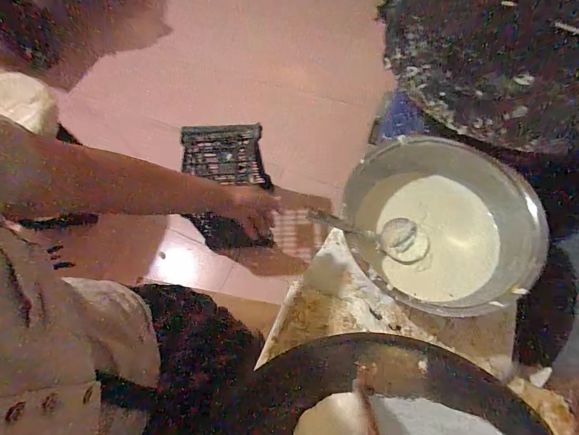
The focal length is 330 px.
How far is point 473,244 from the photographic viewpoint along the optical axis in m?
0.77

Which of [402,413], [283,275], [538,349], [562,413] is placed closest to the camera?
[402,413]

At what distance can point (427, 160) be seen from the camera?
777mm

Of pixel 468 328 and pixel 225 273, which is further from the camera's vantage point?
pixel 225 273

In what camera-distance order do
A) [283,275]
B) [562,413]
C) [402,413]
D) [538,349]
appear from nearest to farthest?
[402,413]
[562,413]
[538,349]
[283,275]

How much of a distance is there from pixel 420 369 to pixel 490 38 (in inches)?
20.32

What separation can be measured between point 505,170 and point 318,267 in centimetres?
46.6

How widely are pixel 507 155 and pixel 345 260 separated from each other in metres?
0.41

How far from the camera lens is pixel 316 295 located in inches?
29.50

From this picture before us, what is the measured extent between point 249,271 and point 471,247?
80.0 cm

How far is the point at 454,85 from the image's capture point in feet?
2.05

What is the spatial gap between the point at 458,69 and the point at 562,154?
291mm

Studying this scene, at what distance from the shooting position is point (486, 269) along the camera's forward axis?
29.26 inches

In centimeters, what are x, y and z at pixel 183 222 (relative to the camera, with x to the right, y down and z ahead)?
(-42.3, 2.0, 131.4)

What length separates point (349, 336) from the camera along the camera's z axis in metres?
0.48

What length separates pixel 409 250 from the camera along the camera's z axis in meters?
0.76

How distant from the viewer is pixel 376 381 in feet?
1.43

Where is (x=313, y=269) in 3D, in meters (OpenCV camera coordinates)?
(0.055, 0.123, 0.772)

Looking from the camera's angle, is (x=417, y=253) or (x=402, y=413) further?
(x=417, y=253)

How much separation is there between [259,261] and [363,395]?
911 millimetres

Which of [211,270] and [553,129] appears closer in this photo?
[553,129]

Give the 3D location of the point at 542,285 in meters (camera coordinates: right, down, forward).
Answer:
(0.583, 0.156, 0.758)

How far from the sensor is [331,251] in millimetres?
785
